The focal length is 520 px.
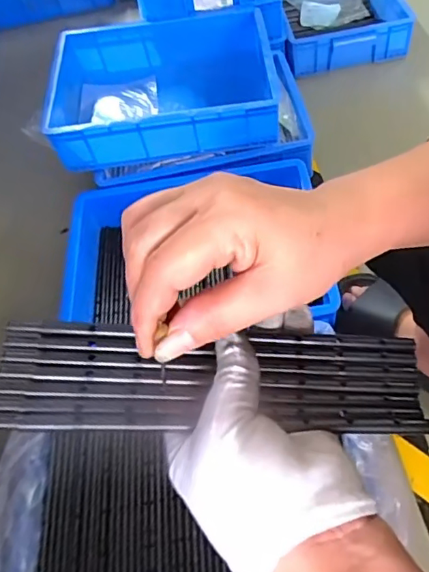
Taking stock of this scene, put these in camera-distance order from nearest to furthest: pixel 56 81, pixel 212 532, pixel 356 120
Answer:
pixel 212 532 → pixel 56 81 → pixel 356 120

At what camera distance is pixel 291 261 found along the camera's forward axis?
0.240m

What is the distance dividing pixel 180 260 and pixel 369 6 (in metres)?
1.311

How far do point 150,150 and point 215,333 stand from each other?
737 mm

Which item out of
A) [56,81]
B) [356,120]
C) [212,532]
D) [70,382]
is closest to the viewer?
[212,532]

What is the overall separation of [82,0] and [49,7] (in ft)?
0.311

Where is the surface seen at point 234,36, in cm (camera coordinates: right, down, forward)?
(3.8, -51.6, 100.6)

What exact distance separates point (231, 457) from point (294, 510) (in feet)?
0.110

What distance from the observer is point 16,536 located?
67.6cm

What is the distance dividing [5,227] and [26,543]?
0.541m

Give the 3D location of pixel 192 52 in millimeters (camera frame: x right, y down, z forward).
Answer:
(-48, -489, 1035)

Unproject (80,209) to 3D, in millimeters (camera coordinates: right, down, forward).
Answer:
(-234, -140, 944)

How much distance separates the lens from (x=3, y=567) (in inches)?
26.17

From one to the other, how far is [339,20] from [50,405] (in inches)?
48.56

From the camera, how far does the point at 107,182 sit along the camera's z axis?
37.76 inches

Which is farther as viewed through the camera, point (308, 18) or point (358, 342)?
point (308, 18)

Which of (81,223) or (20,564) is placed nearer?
(20,564)

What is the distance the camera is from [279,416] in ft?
0.942

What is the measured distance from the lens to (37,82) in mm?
1436

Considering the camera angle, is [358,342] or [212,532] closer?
[212,532]

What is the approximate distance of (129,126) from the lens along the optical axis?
87.1 centimetres

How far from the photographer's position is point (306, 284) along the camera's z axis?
247 mm

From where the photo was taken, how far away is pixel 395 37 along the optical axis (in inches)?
42.33
